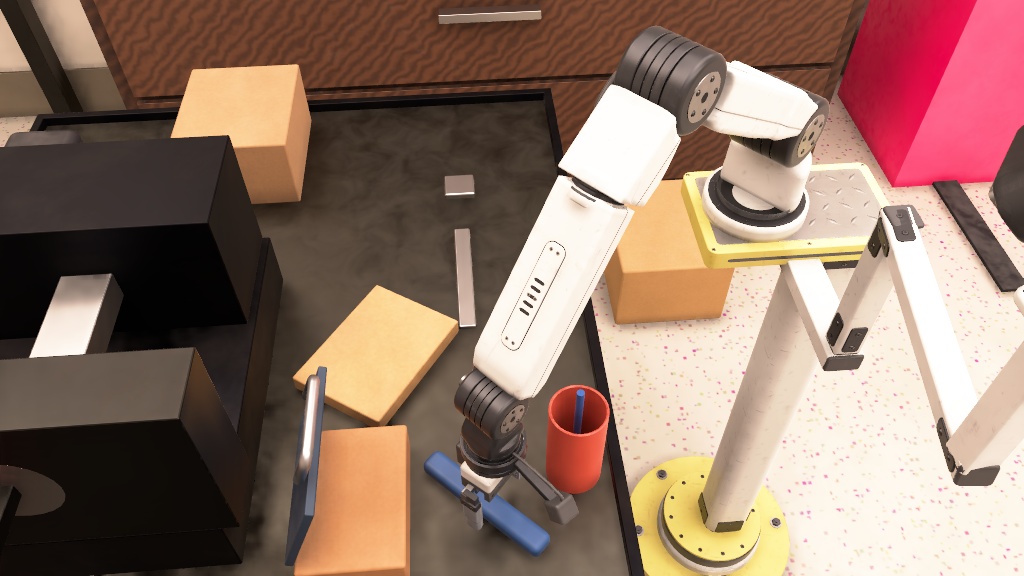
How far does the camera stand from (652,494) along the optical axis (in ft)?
6.139

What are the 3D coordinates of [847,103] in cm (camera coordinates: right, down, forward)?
(119.8, -65.9, 290.9)

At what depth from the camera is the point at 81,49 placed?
2.755m

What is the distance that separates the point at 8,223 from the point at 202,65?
1.343 m

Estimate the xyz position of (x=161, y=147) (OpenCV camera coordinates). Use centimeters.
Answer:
(-43.0, -17.2, 100.0)

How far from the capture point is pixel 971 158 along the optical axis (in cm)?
257.3

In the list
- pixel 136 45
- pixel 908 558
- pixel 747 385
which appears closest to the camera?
pixel 747 385

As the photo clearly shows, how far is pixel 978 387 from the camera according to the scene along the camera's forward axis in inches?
83.45

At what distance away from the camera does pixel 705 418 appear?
6.760 feet

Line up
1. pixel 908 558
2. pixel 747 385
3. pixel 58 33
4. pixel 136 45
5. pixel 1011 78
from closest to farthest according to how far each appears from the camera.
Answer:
pixel 747 385 → pixel 908 558 → pixel 136 45 → pixel 1011 78 → pixel 58 33

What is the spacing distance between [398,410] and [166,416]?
0.392m

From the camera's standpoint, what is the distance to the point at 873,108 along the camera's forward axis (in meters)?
2.728

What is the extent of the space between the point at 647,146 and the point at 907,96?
7.176 feet

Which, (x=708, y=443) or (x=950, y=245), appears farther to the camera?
(x=950, y=245)

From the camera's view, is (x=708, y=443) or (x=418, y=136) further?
(x=708, y=443)

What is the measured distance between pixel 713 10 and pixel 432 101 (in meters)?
0.999

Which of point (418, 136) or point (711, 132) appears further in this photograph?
point (711, 132)

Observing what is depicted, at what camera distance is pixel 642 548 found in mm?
1785

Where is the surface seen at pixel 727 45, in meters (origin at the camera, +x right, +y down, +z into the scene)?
(0.585, -0.658, 2.212)

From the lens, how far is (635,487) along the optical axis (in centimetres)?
188.4

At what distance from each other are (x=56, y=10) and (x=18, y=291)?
6.910 feet

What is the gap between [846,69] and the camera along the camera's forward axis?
2.900 m

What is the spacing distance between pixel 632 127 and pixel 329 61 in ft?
5.349
